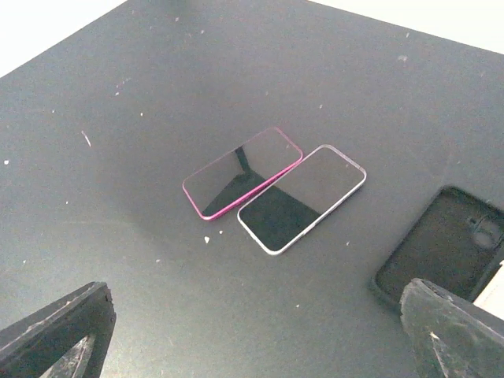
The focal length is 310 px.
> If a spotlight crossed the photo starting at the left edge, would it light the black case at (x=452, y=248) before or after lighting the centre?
After.
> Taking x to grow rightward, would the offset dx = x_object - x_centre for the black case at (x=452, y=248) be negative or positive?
Positive.
